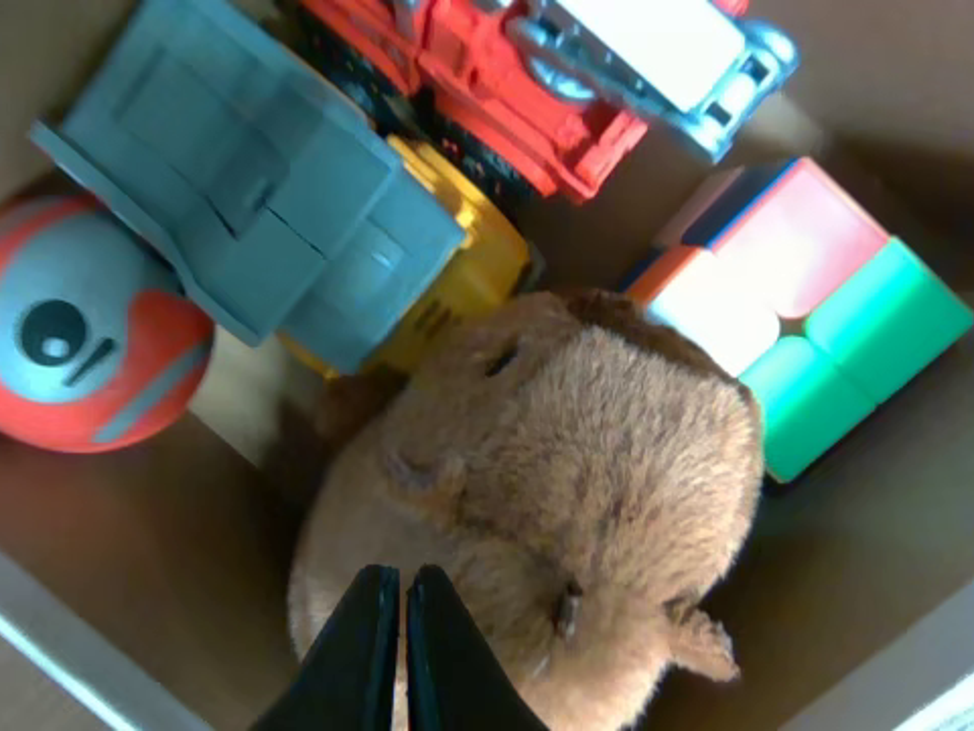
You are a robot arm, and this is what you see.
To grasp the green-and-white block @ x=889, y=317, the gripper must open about 0.026 metres.
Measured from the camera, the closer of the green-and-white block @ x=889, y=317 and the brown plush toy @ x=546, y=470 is the brown plush toy.
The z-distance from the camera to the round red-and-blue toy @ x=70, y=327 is 0.132 metres.
